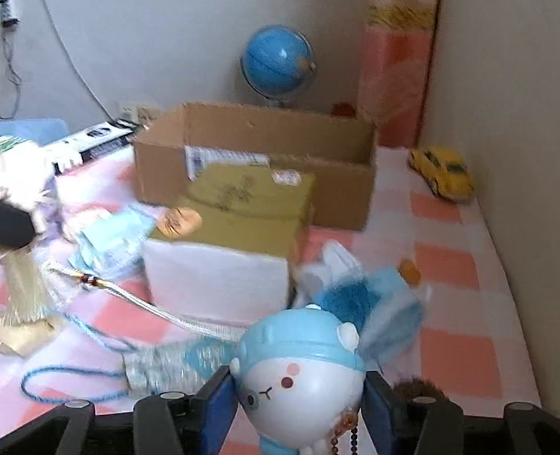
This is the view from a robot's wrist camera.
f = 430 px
From this vantage point, how far off is the surface at (448, 255)? Reply in plain English. Answer: Around 37.1 cm.
From this vantage point, how far off is the surface at (303, 223)? Reply in plain English. Answer: Around 31.1 cm.
From this vantage point, how far off is the surface at (151, 7)? Reply in plain English. Answer: Around 131.3 cm.
From this vantage point, how far off is the surface at (548, 304)? Reply in plain English. Answer: Around 26.8 cm.
From this vantage point, how far off is the surface at (213, 206)? Reply in plain English. Answer: Around 30.4 cm.
